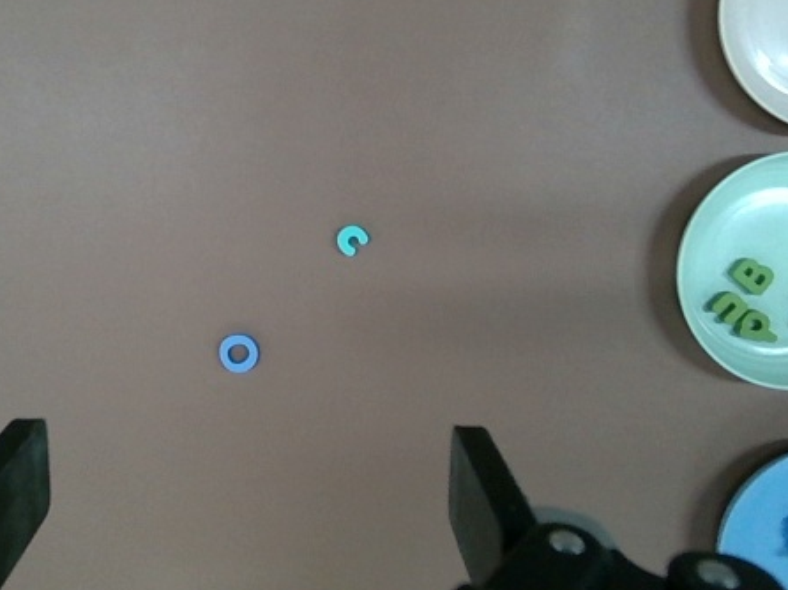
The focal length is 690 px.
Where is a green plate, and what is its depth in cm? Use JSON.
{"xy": [772, 226], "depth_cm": 57.4}
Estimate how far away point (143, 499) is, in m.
0.593
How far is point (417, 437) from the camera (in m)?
0.590
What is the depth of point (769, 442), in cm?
59.0
